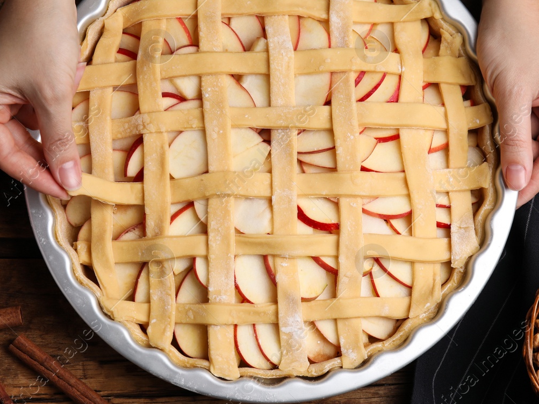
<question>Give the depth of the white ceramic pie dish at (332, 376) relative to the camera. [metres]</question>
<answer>0.430 m.</answer>
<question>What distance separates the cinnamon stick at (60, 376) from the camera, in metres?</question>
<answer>0.482 m.</answer>
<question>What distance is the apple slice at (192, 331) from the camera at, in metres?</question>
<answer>0.436 m.</answer>
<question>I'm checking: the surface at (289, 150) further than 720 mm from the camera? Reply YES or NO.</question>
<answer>NO.</answer>
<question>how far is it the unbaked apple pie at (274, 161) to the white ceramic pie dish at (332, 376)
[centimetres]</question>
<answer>13.2 cm.</answer>
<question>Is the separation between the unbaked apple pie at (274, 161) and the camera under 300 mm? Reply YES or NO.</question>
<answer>NO.</answer>
